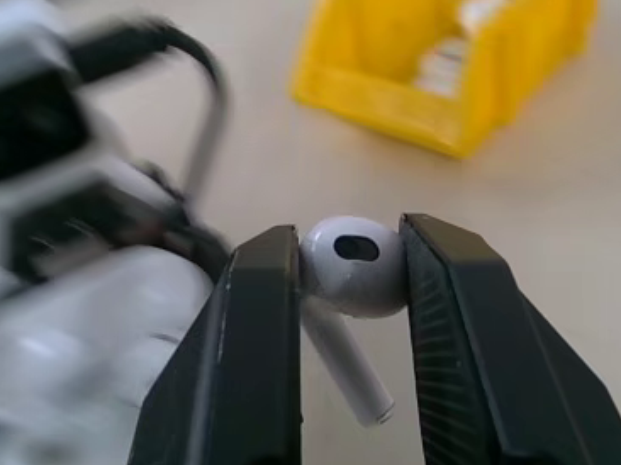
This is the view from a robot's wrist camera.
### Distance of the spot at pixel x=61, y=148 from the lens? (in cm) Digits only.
19.1

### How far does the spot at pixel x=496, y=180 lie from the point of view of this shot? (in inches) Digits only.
13.8

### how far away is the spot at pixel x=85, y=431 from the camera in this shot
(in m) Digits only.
0.138

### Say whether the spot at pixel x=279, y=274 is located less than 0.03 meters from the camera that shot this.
no

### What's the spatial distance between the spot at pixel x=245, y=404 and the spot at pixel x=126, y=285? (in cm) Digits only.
9.5

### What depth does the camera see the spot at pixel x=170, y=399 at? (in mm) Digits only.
66

